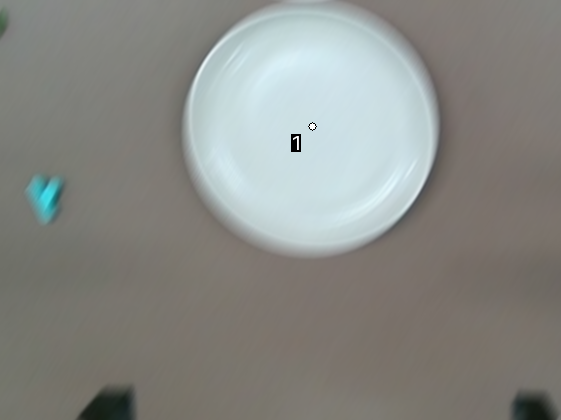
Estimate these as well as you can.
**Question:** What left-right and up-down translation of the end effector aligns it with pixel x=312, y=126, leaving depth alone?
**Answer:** 3.4 cm left, 5.6 cm up

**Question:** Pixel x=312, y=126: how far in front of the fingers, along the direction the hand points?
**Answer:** 37.5 cm

